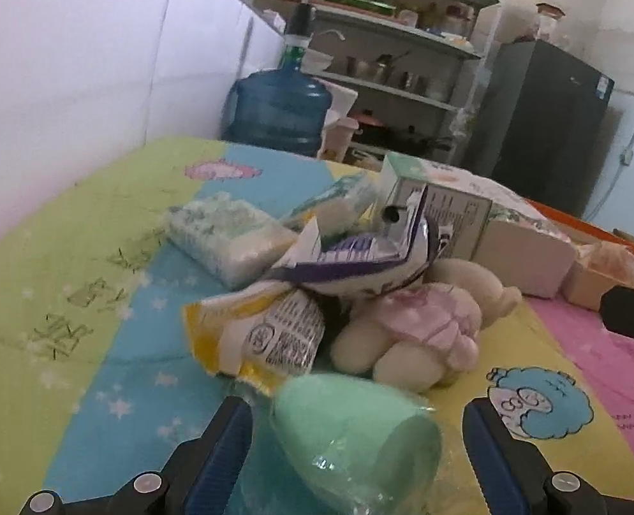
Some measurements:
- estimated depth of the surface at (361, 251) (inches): 6.5
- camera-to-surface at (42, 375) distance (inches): 4.9
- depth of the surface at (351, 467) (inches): 3.6
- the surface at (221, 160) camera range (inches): 16.9
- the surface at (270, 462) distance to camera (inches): 4.5
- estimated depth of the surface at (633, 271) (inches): 12.1
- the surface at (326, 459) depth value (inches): 3.7
